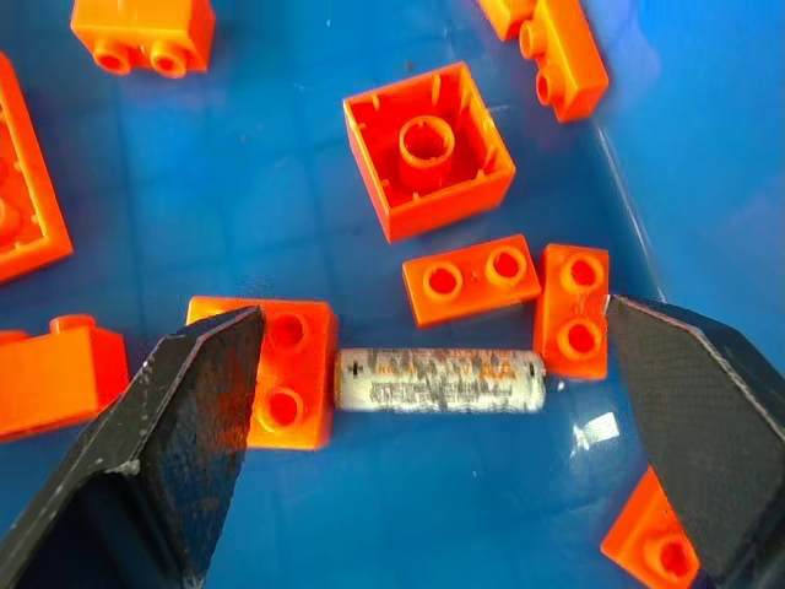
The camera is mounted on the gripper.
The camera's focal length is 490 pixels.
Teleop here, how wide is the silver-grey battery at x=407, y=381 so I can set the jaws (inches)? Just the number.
0.5
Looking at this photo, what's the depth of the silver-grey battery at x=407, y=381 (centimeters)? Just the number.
10.7
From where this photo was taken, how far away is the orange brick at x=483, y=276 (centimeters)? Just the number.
11.3
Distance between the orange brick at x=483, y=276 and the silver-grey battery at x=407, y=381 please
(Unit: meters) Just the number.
0.030
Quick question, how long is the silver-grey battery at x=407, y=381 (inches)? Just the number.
1.8
